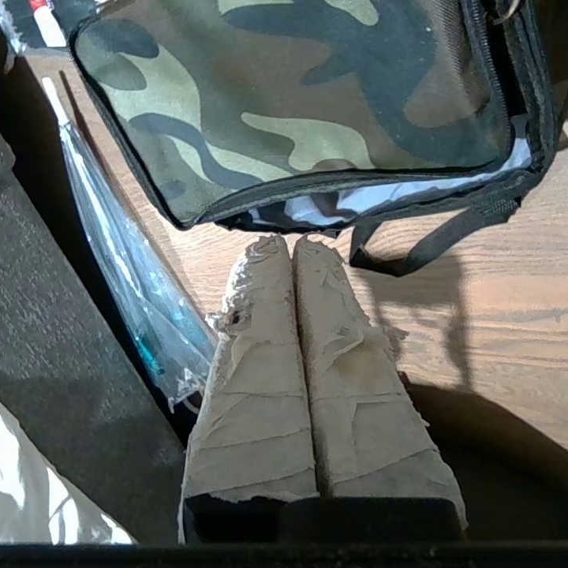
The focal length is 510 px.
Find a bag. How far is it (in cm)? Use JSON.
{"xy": [312, 115], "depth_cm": 35.4}
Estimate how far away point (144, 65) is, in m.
0.393
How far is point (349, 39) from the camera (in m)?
0.295
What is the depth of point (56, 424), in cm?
81.3
